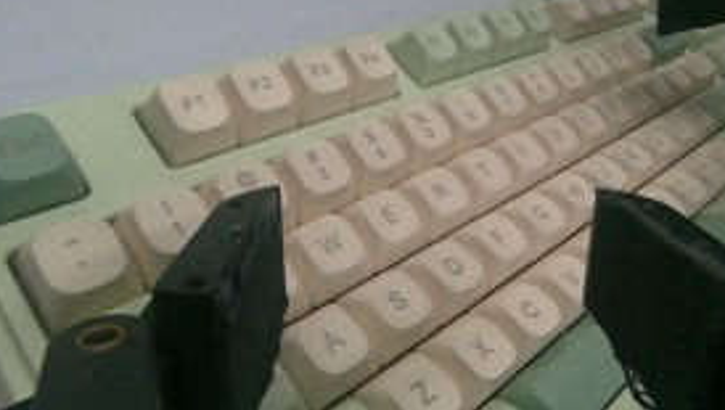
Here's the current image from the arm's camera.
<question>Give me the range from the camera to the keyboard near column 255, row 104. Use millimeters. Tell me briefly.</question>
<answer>Close to 143 mm.</answer>
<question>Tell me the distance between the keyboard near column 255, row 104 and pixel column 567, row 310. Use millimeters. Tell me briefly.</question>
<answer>Just about 93 mm.</answer>
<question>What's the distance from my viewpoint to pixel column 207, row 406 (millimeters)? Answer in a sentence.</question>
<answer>It's about 69 mm away.</answer>
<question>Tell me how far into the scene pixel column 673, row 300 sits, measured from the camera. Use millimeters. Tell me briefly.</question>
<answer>Roughly 74 mm.</answer>
